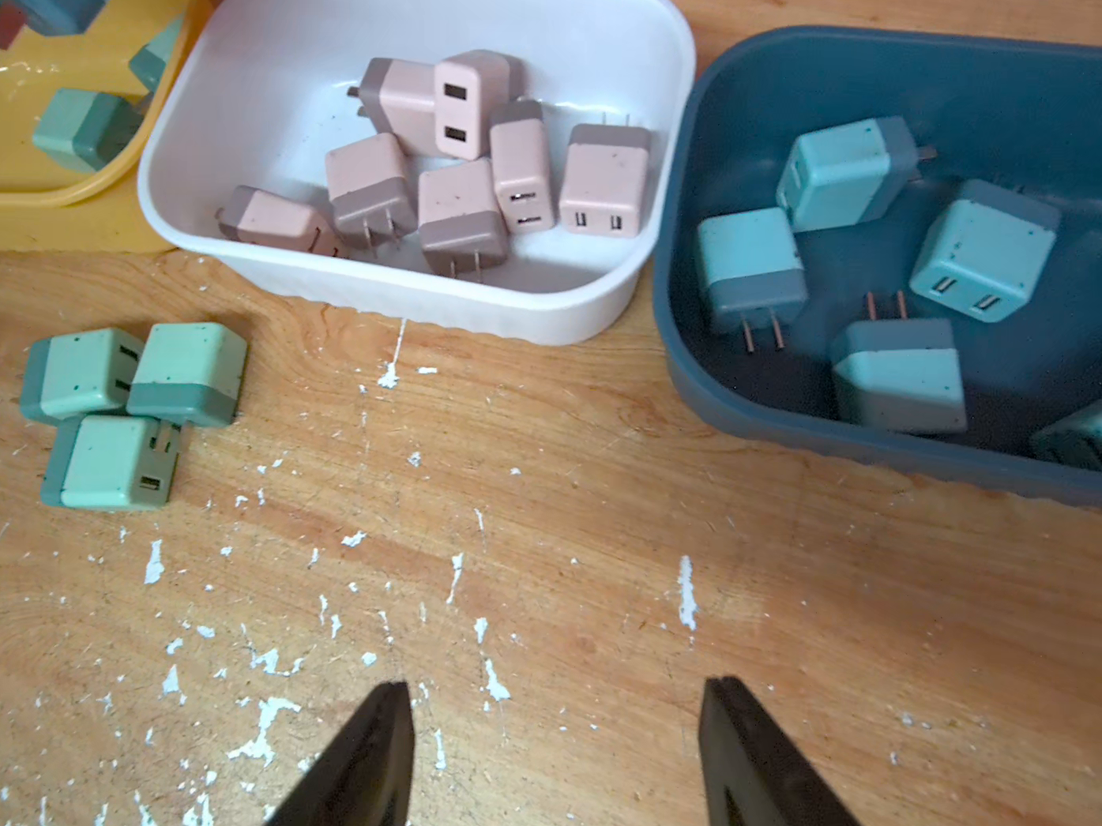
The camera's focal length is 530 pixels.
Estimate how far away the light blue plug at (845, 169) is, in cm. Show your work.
Physical size ~ 4.2 cm
Endpoints: (836, 127), (858, 222)
Size in the image = sqrt((858 - 836)**2 + (222 - 127)**2) = 98 px
Depth = focal length * physical size / size in the image = 530 * 4.2 / 98 = 22.7 cm
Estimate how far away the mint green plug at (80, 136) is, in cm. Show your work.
Physical size ~ 4.7 cm
Endpoints: (63, 165), (107, 94)
Size in the image = sqrt((107 - 63)**2 + (165 - 94)**2) = 84 px
Depth = focal length * physical size / size in the image = 530 * 4.7 / 84 = 29.7 cm
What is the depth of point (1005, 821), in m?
0.194
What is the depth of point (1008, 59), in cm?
21.1
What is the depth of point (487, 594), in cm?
23.8
